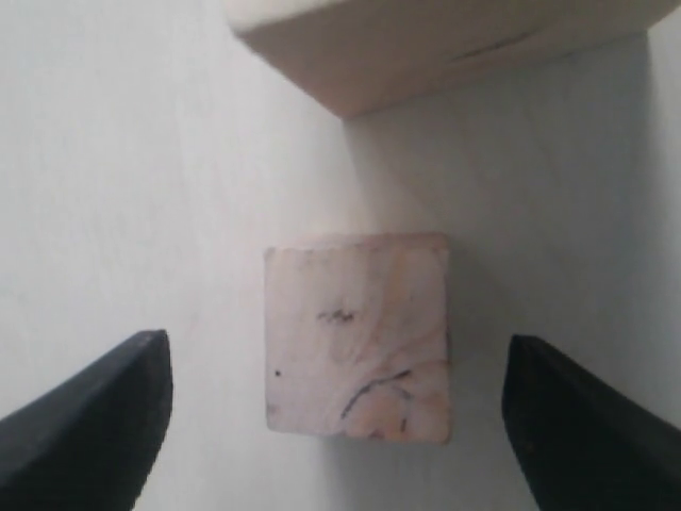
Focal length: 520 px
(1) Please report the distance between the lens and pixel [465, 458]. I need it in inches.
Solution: Around 5.7 inches
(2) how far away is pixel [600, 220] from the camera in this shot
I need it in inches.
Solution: Around 5.3 inches
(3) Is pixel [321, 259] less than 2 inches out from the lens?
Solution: No
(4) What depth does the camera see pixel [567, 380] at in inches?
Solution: Around 3.8 inches
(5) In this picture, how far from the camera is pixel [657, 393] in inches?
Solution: Around 5.3 inches
